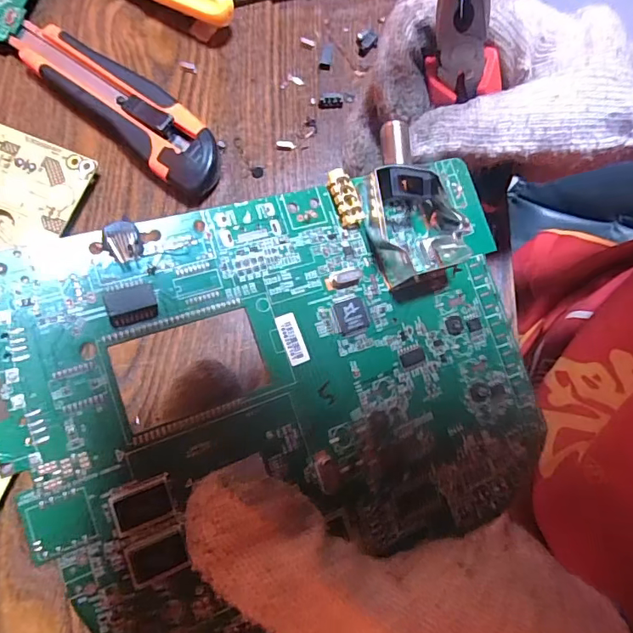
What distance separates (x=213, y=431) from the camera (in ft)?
0.435

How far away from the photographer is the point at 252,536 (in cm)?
11.3

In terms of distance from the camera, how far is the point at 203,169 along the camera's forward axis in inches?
10.48

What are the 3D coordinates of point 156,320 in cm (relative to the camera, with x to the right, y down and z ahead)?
(-4.4, 0.1, 13.3)

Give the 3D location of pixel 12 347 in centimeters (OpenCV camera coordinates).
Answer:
(-7.5, 0.8, 11.9)

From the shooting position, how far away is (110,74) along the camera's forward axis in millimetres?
280

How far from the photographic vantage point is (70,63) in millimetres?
282

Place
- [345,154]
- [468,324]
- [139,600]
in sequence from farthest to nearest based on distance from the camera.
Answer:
[345,154], [468,324], [139,600]

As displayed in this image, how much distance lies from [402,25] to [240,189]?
129 millimetres

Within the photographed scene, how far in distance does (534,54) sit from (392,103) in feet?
0.186

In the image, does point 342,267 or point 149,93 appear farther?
point 149,93

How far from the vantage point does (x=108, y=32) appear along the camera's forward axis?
30.0 centimetres

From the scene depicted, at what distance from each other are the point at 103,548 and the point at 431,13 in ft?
0.672

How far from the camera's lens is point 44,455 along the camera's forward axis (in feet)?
0.387

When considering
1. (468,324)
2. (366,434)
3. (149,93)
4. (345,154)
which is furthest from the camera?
(149,93)

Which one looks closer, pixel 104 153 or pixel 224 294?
pixel 224 294

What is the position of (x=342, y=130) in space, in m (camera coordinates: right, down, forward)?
(0.016, -0.112, 0.290)

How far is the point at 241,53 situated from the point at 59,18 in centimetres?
11.8

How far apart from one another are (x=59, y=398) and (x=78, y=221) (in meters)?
0.185

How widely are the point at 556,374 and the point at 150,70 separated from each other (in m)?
0.294

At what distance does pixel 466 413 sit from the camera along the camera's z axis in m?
0.163

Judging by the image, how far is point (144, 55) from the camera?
29.9 centimetres
